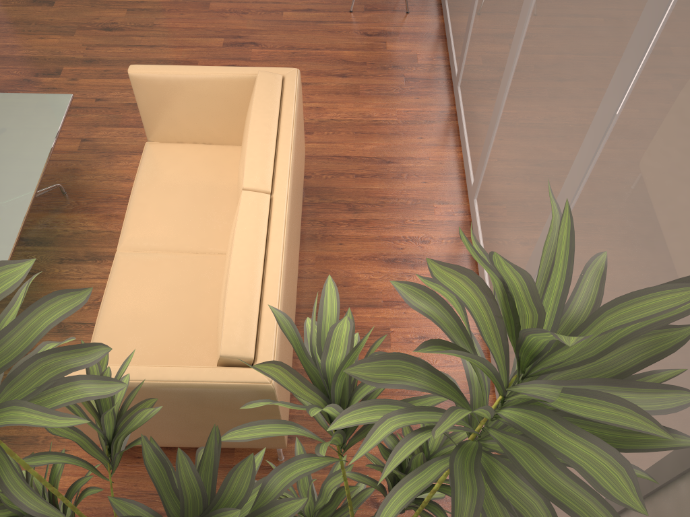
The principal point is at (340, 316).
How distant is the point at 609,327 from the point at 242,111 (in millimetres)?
2633

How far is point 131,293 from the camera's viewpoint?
2.70 m

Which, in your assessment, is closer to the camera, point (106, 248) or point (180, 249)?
point (180, 249)

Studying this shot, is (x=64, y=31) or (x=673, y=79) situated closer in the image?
(x=673, y=79)

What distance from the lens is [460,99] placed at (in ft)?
12.8

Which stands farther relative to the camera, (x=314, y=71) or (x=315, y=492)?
(x=314, y=71)

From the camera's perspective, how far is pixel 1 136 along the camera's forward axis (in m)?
3.04

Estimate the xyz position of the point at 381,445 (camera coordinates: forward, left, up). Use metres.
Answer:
(1.65, -0.11, -0.36)

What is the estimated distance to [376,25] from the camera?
179 inches

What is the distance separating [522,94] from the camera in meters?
2.57

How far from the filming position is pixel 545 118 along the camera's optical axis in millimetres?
2275

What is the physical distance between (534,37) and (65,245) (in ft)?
8.70

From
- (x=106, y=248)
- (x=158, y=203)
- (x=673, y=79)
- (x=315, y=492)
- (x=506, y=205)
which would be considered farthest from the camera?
(x=106, y=248)

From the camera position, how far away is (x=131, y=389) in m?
2.09

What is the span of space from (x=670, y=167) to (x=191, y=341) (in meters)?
1.91

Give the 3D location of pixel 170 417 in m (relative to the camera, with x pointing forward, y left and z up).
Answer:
(2.29, 0.65, -0.39)

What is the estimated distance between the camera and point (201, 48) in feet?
14.4

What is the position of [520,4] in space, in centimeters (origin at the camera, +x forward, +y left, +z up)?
(262, -79, 138)

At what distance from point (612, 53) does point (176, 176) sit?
2.14 m

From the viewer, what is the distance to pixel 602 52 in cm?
179

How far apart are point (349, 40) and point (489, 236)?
2.24 m

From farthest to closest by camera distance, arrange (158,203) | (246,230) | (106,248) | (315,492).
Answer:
(106,248) → (158,203) → (246,230) → (315,492)

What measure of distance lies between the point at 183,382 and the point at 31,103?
2.09 metres
